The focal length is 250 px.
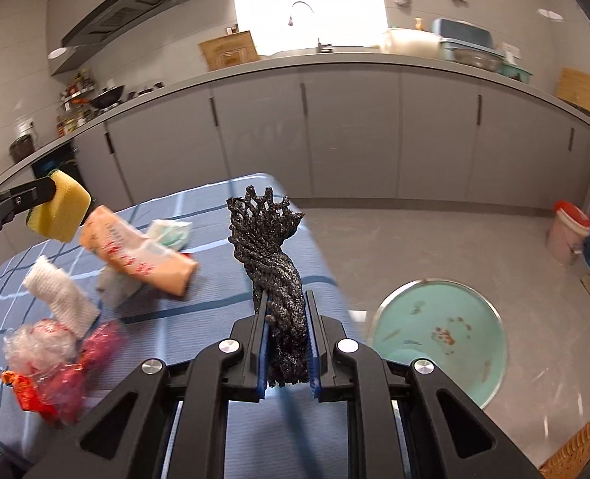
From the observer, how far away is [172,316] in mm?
233

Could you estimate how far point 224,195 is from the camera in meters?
0.443

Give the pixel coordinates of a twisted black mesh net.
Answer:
(272, 255)

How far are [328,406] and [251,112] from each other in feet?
3.779

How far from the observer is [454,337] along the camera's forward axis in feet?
1.205

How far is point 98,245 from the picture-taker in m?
0.224

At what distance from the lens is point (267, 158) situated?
117.0 centimetres

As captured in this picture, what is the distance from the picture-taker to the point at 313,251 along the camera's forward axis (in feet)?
0.993

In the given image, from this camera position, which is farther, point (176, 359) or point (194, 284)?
point (194, 284)

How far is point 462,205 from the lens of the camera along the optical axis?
1.125 metres

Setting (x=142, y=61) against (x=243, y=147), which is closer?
(x=243, y=147)

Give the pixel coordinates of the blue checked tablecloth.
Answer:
[292,255]

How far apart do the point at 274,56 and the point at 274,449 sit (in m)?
1.760

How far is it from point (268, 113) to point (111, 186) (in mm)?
1269

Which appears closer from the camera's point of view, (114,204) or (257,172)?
(257,172)

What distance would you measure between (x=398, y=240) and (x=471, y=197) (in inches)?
21.17

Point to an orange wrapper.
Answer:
[137,255]

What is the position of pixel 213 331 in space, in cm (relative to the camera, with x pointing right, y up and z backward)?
(-7.5, -8.6, -21.6)

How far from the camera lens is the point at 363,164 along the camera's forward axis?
1.112m

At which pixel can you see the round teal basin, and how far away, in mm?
[438,336], 401 mm

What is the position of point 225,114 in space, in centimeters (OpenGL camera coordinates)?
(-32.4, 59.3, -105.3)
